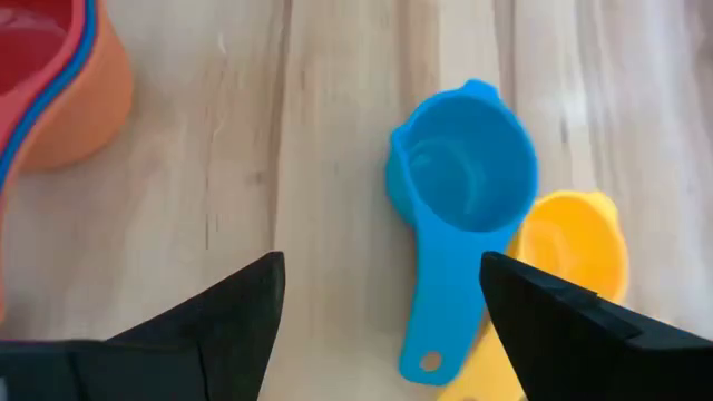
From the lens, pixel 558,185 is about 0.227 meters away.
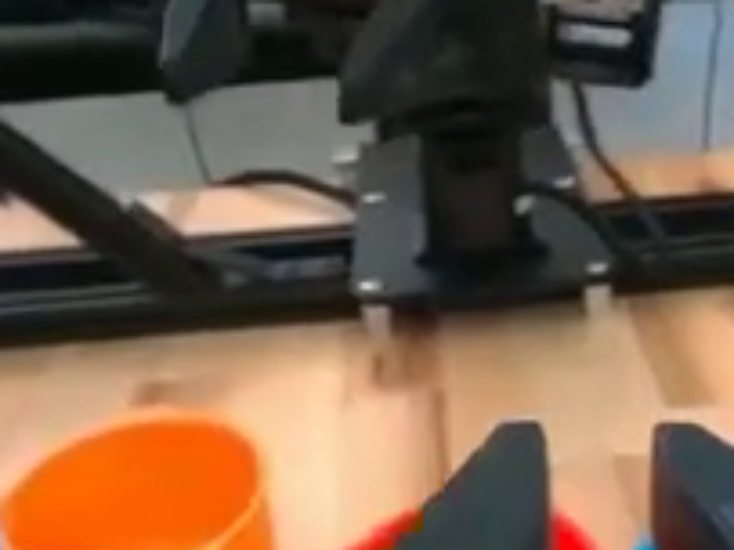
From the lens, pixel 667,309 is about 0.547 meters away.
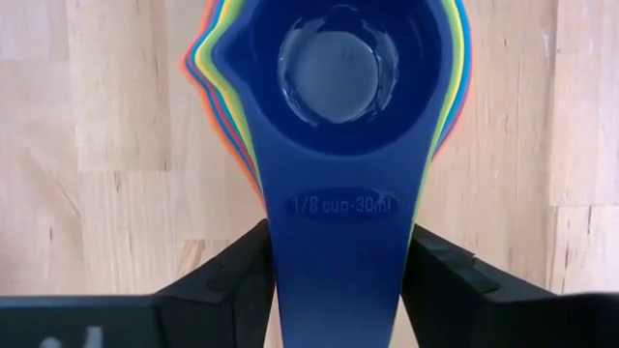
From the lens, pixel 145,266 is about 0.153 meters away.
